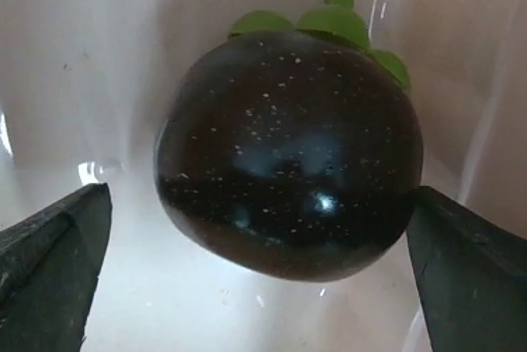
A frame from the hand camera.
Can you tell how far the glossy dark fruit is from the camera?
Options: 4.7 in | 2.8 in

4.7 in

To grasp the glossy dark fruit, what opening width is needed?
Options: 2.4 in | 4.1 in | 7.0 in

2.4 in

